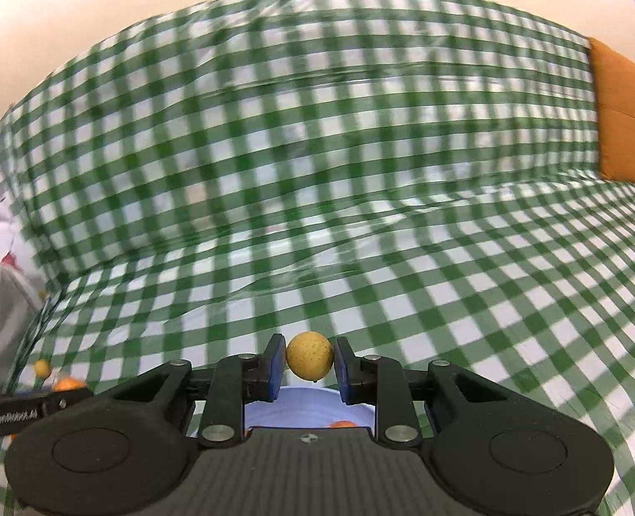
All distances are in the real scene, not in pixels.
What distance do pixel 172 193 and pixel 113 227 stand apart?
5.26 inches

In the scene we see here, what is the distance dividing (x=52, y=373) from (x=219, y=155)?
44.0cm

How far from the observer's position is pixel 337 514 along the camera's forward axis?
0.117ft

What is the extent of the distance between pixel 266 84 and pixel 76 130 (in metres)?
0.358

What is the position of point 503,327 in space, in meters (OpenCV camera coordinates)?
(0.217, 0.078, 0.307)

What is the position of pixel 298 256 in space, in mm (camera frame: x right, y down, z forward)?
(-27, -3, 455)

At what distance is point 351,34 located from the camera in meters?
0.436

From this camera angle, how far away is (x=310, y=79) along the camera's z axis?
0.459 meters

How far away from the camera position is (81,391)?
170 millimetres

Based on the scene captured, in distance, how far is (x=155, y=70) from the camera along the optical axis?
398 millimetres

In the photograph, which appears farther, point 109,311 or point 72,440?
point 109,311

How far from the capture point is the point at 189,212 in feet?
1.647

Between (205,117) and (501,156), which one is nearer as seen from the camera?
(205,117)

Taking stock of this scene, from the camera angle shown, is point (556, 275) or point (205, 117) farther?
point (205, 117)

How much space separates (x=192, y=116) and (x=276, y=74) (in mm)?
153

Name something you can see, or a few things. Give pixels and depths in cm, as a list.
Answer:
- small yellow fruit (310, 356): 12.8 cm

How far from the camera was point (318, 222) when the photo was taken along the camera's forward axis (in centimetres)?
51.7

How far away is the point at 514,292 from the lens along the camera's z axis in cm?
34.0
